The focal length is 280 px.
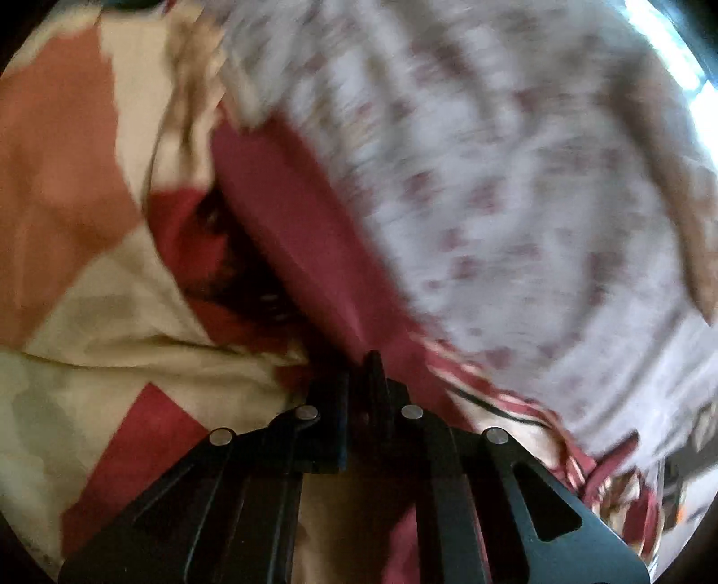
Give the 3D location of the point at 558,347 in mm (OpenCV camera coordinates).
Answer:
(197, 51, 213)

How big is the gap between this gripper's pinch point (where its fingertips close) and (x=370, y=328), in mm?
50

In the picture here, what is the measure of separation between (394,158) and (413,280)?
0.094 meters

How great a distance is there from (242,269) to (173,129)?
10.1 cm

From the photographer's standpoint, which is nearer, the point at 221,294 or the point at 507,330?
the point at 221,294

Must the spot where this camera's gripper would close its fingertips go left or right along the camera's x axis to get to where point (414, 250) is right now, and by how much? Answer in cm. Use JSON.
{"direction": "right", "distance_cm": 4.5}

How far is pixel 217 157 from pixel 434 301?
0.189 meters

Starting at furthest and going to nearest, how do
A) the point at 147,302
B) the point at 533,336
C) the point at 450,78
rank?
the point at 533,336, the point at 450,78, the point at 147,302

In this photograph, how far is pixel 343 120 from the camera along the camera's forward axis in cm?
17.5

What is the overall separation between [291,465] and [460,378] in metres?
0.194

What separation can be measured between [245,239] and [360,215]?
87 millimetres

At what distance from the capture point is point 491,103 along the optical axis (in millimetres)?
175

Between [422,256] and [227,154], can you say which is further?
[422,256]

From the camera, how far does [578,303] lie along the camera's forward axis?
0.661ft

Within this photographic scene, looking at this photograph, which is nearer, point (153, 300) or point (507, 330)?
point (153, 300)

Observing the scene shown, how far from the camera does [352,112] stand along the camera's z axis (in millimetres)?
173

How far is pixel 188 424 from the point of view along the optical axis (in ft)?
0.387

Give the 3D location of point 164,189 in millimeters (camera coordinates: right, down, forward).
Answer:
(-103, -57, 116)

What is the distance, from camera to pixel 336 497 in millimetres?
124

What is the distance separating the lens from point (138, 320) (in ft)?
0.372

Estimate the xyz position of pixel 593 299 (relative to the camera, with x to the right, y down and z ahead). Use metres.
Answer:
(0.234, 0.005, 0.198)

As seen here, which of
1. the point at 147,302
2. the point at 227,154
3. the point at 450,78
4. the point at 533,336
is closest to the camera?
the point at 147,302

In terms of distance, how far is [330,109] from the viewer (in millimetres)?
173

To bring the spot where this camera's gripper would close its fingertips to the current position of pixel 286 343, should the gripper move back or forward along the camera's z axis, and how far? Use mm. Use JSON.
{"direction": "forward", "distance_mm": 25}

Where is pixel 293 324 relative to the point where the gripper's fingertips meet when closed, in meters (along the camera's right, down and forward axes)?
(-0.037, -0.017, 0.031)

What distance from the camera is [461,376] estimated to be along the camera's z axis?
21.9cm

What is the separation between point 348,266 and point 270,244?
0.052 metres
